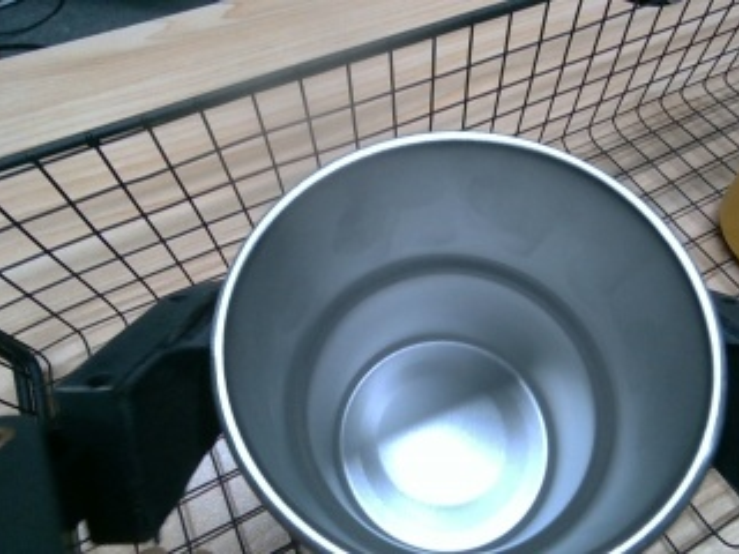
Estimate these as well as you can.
### What is the distance between the camera and the point at x=45, y=225?
A. 39.0 cm
B. 20.3 cm
B

### Where along the depth axis is the point at x=409, y=51, counting from the camera?
A. 14.5 cm
B. 24.6 cm
B

### Range to the point at x=613, y=84?
A. 22.8 cm
B. 37.4 cm
C. 13.9 cm
A

### What distance separates the point at x=17, y=257 from the camera?
A. 19.5 cm
B. 48.4 cm
C. 76.4 cm
D. 30.7 cm
A

### Depth estimate for the point at x=35, y=33, please.
A. 67.3 cm
B. 189.9 cm
C. 95.1 cm
D. 134.4 cm
D

### What's the straight distance from the point at x=613, y=84 over to the point at x=225, y=476?
A. 39.6 cm
B. 23.0 cm
B

### Camera-wise, the point at x=299, y=38 or the point at x=225, y=476, which is closer?
A. the point at x=299, y=38
B. the point at x=225, y=476
B

